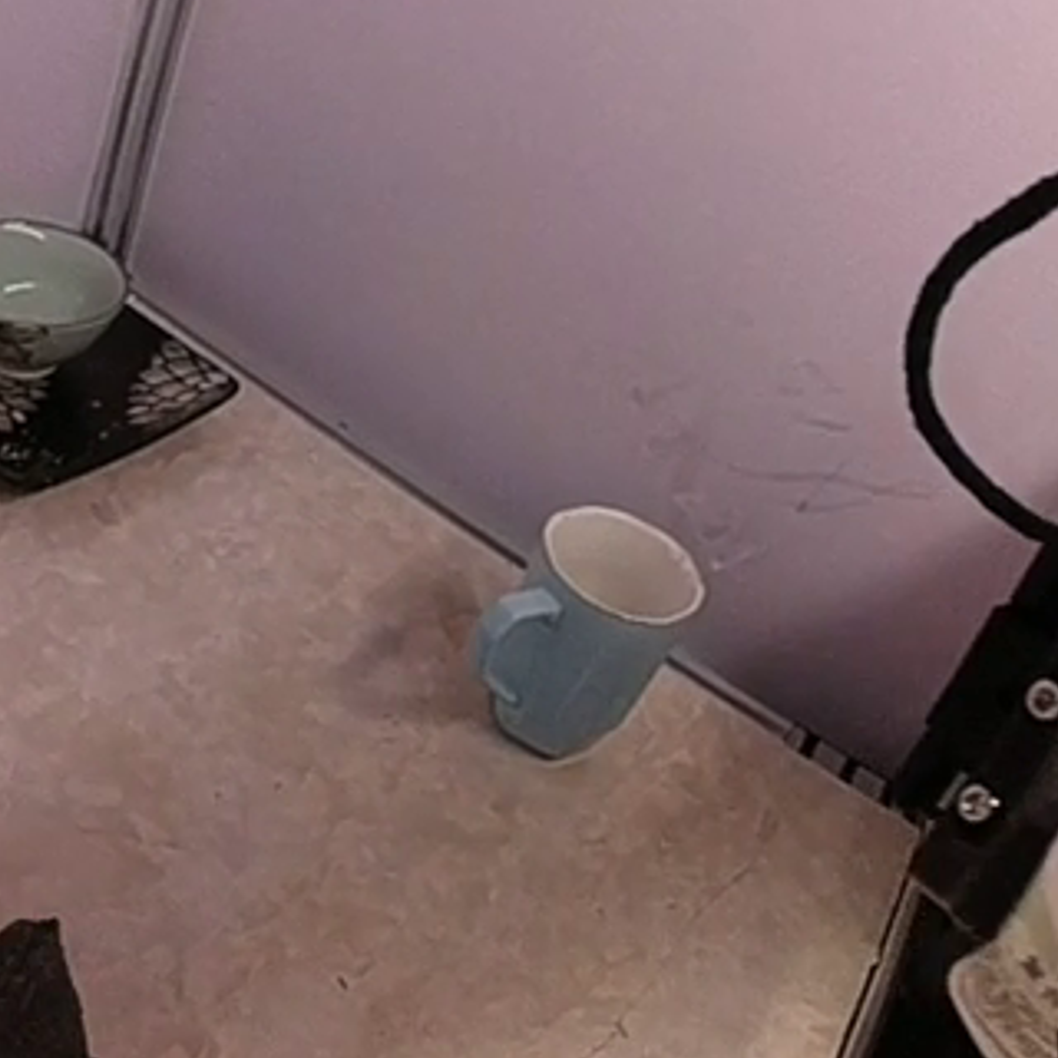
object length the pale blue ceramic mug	4.9 in
